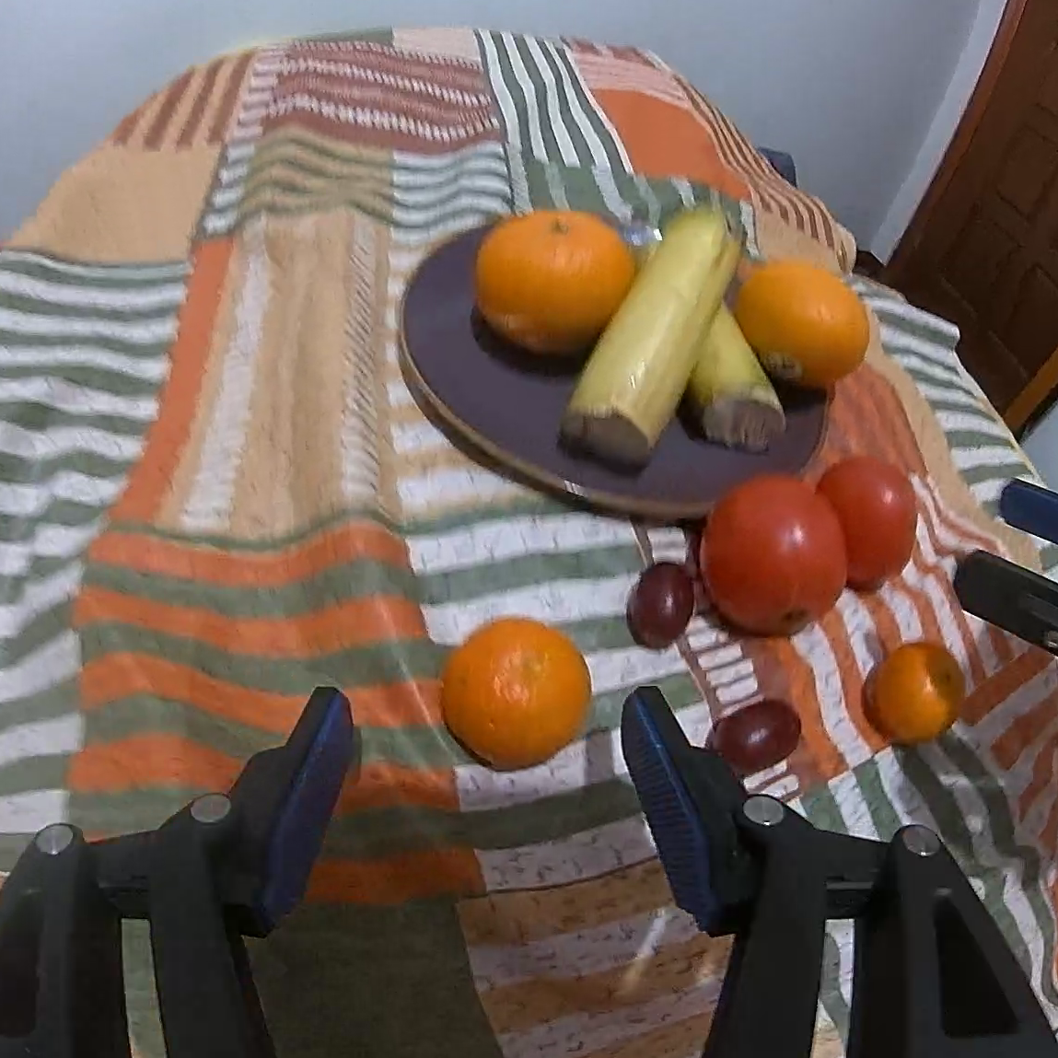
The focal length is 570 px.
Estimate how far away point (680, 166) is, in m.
0.36
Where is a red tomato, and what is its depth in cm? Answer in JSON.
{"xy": [772, 540], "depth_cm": 14.4}
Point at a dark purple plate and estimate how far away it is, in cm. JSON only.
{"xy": [495, 394], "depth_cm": 20.7}
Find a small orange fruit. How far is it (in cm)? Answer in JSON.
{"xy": [516, 685], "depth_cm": 13.0}
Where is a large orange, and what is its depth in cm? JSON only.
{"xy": [552, 273], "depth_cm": 19.0}
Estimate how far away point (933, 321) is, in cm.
29.8
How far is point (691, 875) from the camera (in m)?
0.07
